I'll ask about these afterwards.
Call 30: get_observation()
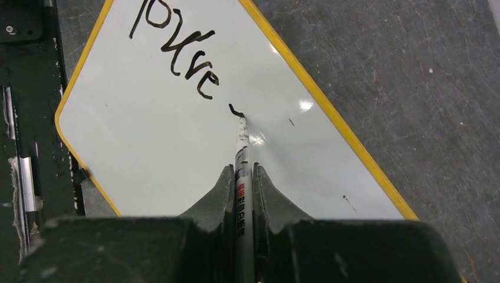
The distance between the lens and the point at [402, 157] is 39.1 cm.
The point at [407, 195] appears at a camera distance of 38.3 cm.
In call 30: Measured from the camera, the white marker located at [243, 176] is 12.0 cm away.
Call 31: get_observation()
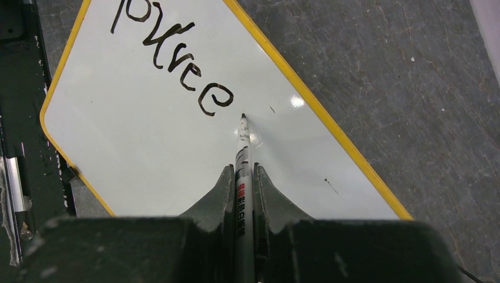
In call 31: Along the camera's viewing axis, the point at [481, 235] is 40.5 cm out.
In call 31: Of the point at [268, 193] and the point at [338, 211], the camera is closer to the point at [268, 193].
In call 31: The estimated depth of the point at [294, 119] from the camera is 17.9 cm.
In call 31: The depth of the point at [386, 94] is 41.3 cm.
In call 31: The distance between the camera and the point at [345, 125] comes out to 39.5 cm.
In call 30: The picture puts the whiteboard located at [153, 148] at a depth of 24.2 cm.
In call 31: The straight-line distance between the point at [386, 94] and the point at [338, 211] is 30.3 cm.
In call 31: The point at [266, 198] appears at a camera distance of 9.3 cm.
